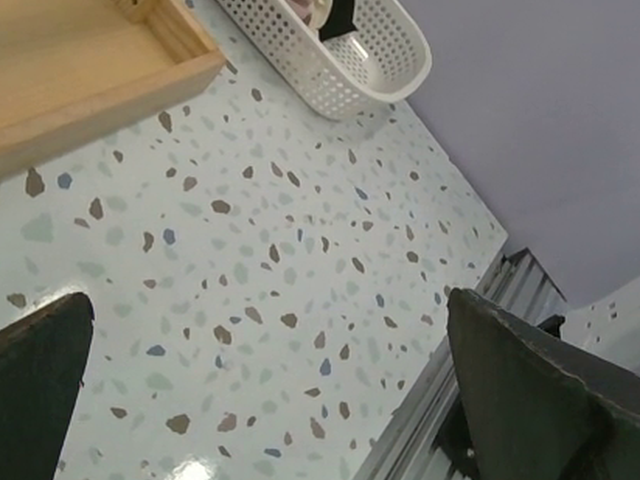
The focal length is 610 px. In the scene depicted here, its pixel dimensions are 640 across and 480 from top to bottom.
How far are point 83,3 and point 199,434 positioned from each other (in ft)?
1.400

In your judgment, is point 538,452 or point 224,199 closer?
point 538,452

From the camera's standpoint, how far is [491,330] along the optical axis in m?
0.119

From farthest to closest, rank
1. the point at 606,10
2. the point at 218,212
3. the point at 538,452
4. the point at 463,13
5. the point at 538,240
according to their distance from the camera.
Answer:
the point at 538,240 → the point at 463,13 → the point at 606,10 → the point at 218,212 → the point at 538,452

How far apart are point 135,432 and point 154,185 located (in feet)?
0.717

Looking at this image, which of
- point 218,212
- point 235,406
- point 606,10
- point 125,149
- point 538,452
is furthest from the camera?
point 606,10

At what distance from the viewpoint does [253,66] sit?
28.32 inches

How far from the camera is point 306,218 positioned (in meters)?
0.664

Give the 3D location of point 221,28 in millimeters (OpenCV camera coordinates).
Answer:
(-120, -256, 713)

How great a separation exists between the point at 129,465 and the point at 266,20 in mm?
493

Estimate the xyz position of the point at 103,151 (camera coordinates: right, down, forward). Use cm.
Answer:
(-19.5, -8.0, 53.5)

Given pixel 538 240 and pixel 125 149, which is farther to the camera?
pixel 538 240

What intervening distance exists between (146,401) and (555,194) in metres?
0.650

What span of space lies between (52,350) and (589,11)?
2.609 feet

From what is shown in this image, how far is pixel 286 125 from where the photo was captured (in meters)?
0.711

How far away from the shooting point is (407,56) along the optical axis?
84.6 cm

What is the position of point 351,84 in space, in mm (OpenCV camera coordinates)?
(36, -178, 685)

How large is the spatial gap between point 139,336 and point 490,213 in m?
0.604

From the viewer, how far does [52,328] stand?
12.3 centimetres

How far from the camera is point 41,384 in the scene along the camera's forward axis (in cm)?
11.8

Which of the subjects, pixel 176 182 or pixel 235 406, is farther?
pixel 176 182

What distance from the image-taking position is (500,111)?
85.6 cm

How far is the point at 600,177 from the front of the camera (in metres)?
0.830
